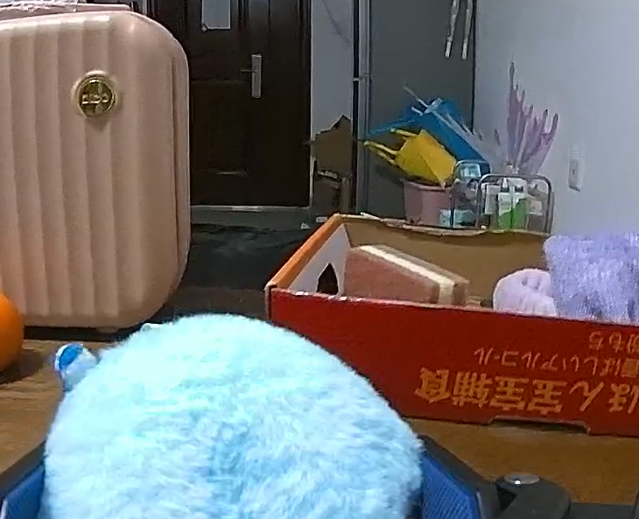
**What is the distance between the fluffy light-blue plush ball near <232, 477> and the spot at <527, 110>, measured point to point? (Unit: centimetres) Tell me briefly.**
Roughly 235.8cm.

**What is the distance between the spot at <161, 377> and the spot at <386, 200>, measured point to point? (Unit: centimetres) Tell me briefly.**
Roughly 292.3cm.

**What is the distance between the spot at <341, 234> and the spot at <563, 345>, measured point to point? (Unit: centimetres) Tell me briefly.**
Roughly 25.9cm.

